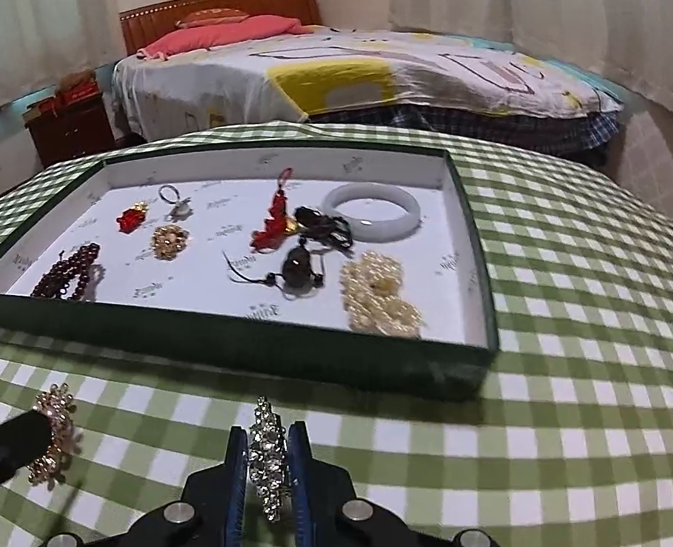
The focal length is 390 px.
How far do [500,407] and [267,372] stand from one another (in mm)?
106

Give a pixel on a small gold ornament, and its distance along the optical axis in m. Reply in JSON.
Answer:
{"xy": [170, 241], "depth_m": 0.237}

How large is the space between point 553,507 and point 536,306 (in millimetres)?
118

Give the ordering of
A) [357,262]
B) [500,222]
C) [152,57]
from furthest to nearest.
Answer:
[152,57], [500,222], [357,262]

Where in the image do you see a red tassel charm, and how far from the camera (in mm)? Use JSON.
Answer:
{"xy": [275, 219], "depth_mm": 247}

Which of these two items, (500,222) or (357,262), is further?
(500,222)

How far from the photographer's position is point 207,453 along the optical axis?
132 millimetres

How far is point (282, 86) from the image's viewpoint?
1.681ft

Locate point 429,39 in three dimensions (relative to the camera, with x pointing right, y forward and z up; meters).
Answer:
(0.446, 1.412, 1.027)

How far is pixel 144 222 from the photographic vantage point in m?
0.280

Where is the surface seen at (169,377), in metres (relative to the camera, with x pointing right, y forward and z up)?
(-0.077, 0.161, -0.047)

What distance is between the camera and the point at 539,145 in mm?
932

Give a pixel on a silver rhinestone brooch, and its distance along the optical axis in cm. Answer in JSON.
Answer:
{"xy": [272, 466], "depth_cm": 10.9}

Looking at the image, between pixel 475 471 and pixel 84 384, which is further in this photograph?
pixel 84 384

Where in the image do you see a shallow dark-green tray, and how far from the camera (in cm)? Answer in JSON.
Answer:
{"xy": [481, 266], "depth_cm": 17.3}

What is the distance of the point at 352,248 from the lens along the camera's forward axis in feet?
0.773

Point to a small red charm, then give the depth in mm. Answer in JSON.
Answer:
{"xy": [131, 219], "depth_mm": 271}

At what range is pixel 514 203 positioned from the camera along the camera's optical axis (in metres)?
0.303

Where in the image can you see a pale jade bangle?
(372, 210)

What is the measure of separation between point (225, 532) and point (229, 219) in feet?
0.775

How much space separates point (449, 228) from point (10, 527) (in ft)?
0.995

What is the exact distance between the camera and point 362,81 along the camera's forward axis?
1.869 feet

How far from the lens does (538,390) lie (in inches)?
6.19
